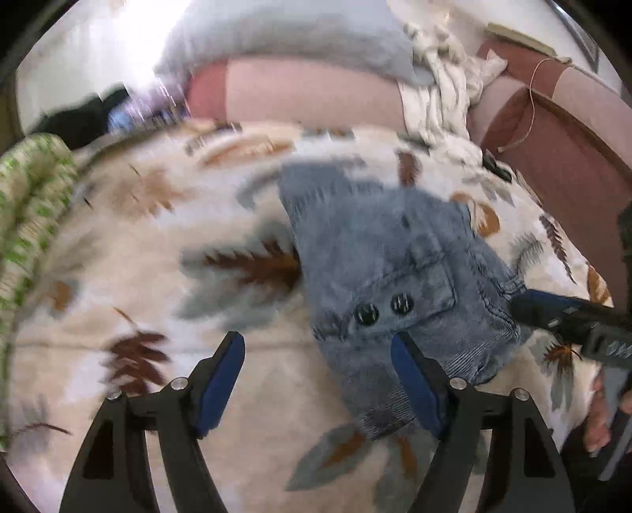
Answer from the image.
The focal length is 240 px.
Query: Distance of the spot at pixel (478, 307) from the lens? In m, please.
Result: 0.139 meters
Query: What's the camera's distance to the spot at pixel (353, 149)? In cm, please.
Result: 41.5 centimeters
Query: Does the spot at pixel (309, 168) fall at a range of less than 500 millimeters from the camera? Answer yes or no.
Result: Yes
